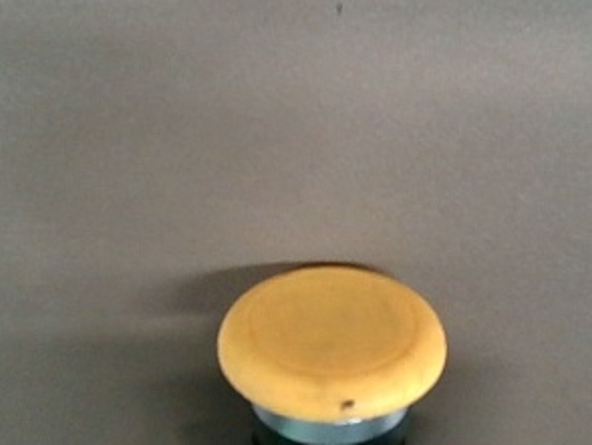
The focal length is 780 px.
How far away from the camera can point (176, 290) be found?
0.152m

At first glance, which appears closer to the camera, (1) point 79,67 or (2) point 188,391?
(1) point 79,67

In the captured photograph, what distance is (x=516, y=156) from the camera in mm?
140

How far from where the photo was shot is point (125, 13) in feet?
0.426

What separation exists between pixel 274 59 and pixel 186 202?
31 millimetres

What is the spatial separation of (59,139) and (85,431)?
0.213 feet

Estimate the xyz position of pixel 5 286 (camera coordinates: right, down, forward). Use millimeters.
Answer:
(-55, 12, 152)

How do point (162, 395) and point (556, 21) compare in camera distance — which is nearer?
point (556, 21)

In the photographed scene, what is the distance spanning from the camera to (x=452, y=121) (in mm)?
137

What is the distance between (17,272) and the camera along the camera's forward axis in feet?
0.494

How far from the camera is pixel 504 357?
0.159m

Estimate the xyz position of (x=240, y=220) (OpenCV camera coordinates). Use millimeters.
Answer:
(-10, 0, 146)

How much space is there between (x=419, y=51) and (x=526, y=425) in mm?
87

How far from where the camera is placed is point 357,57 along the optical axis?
132 mm

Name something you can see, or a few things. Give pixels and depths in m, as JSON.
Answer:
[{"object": "button", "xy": [333, 439], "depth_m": 0.129}]

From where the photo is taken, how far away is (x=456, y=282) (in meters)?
0.151

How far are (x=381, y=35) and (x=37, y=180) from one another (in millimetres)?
66
